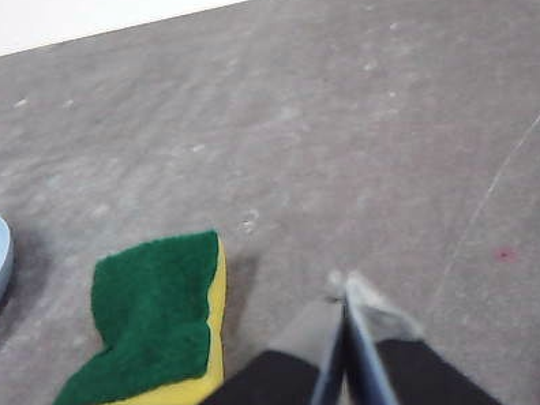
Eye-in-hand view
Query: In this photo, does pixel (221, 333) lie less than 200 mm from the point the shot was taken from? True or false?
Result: false
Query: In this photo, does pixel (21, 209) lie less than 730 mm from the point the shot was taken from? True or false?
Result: true
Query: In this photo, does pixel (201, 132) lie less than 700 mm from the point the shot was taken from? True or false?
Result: true
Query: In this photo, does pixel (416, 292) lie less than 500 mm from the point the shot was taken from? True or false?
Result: true
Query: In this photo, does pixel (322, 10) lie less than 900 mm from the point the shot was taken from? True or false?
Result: true
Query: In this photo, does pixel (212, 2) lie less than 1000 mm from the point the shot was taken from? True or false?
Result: true
